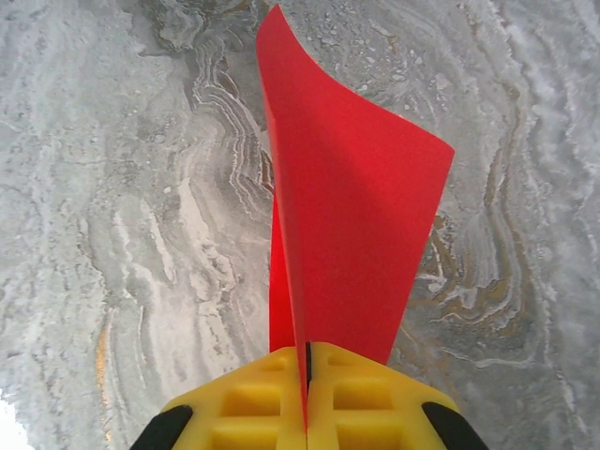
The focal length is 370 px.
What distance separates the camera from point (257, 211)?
13.4cm

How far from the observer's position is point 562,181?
0.499 feet

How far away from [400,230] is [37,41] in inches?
6.95

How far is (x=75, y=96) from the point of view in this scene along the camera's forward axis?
5.89 inches

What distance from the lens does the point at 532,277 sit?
5.19 inches

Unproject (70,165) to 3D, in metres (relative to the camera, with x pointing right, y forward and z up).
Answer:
(-0.086, 0.135, 0.022)

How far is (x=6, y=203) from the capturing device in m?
0.127

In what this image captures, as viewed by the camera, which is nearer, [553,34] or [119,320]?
[119,320]

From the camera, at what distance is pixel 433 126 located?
15.9 centimetres

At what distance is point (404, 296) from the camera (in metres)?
0.124

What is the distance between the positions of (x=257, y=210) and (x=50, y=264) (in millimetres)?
70

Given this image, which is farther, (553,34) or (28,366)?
(553,34)

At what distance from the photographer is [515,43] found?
18.9cm

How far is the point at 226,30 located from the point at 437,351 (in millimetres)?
166

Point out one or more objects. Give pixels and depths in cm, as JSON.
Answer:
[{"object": "paper plane", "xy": [347, 216], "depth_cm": 13.5}]

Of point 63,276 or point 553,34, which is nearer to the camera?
point 63,276

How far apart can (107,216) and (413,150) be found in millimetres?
120

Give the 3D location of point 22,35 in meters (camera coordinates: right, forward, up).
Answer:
(-0.124, 0.162, 0.085)
